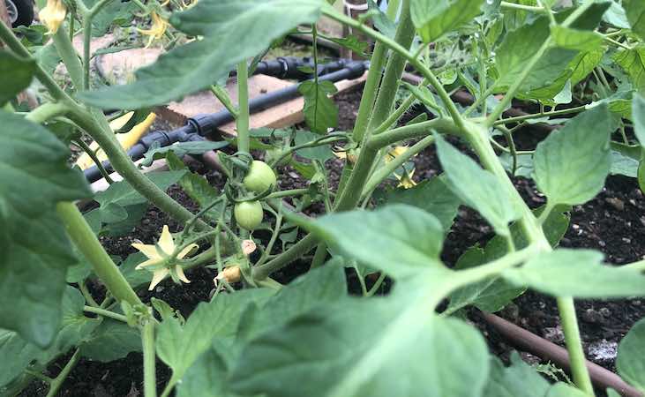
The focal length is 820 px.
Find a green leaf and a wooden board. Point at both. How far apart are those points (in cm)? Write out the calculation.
Green leaf: pixel (386, 237), depth ≈ 27.9 cm
Wooden board: pixel (258, 118), depth ≈ 81.7 cm
Offset in the image plane ≈ 12.7 cm
Depth offset = 81.7 - 27.9 = 53.8 cm
Total distance = √(offset in the image plane² + depth offset²) = √(12.7² + 53.8²) = 55.3 cm
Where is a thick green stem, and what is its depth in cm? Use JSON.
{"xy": [95, 253], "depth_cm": 36.8}
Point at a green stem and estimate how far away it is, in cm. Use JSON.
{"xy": [403, 53], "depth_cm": 33.1}
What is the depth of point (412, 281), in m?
0.27
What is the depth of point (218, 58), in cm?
30.3
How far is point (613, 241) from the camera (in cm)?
68.5
